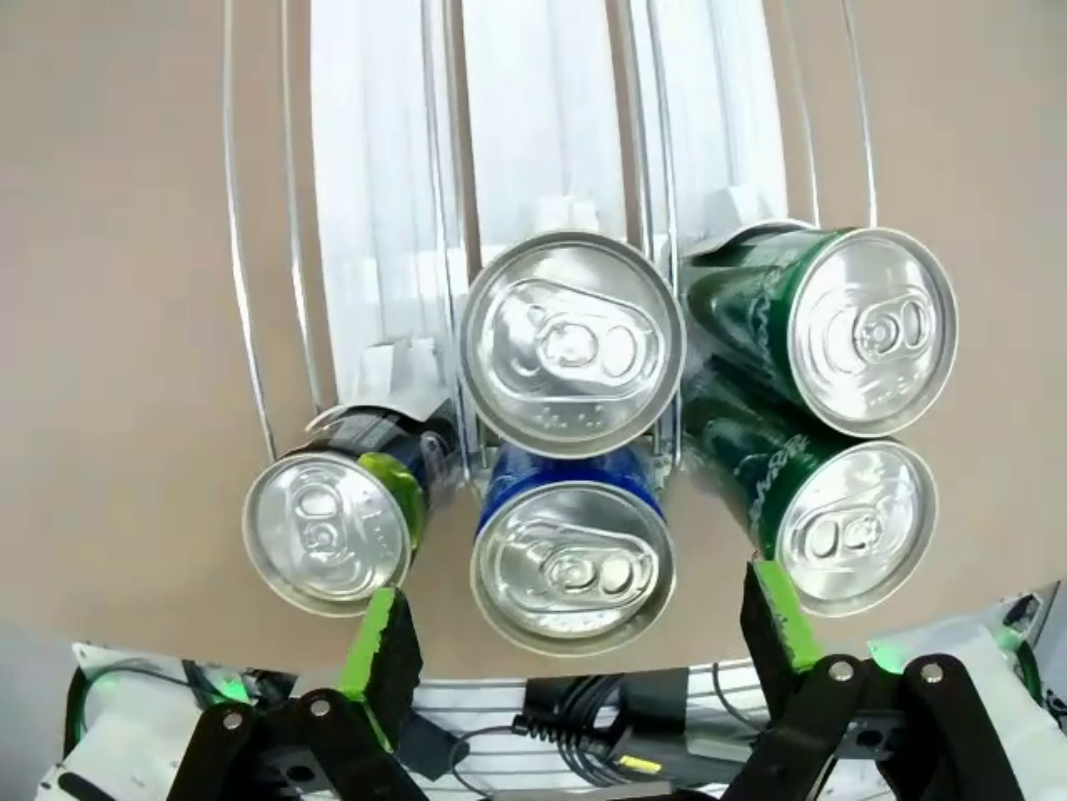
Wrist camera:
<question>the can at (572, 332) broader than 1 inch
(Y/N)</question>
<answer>Y</answer>
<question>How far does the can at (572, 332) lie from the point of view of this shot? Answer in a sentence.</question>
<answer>The distance from the camera to the can at (572, 332) is 5.1 inches.</answer>
